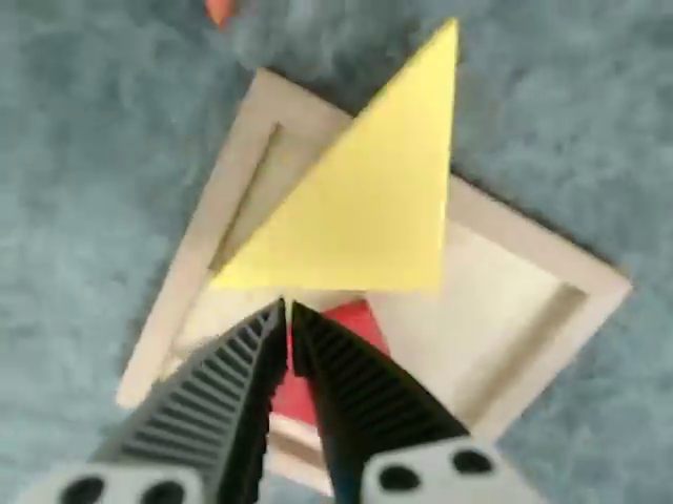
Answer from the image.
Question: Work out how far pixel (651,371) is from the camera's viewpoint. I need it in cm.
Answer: About 15.9 cm

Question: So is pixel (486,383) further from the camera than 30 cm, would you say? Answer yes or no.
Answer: No

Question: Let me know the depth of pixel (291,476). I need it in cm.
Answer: About 17.4 cm

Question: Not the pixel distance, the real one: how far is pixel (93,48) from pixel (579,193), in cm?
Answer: About 13.2 cm

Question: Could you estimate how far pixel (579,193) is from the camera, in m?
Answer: About 0.132 m

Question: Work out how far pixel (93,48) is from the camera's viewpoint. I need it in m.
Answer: About 0.116 m

